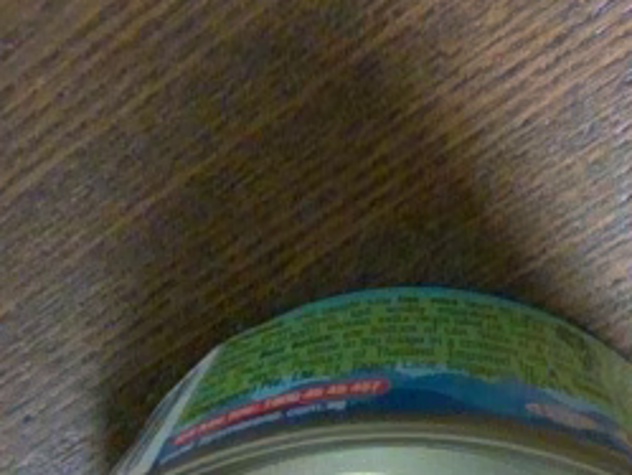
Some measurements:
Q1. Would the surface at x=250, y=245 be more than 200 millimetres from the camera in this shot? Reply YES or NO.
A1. NO.

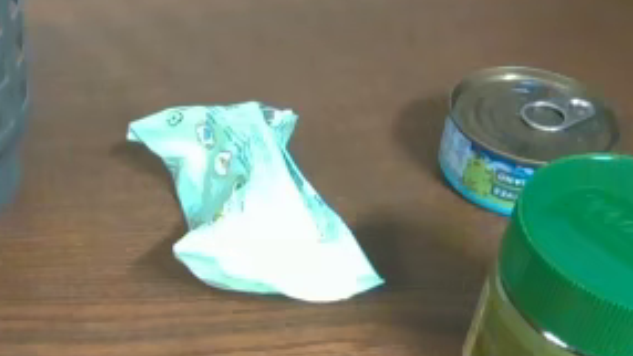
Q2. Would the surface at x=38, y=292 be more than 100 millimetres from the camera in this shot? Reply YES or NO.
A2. YES.

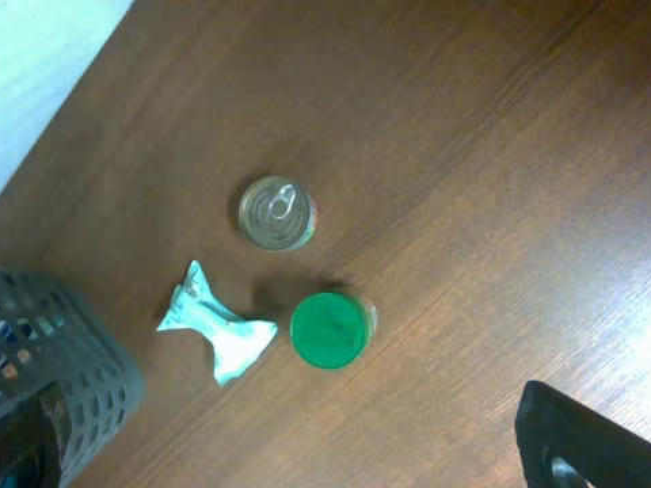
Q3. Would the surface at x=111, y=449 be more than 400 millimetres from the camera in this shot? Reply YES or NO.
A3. YES.

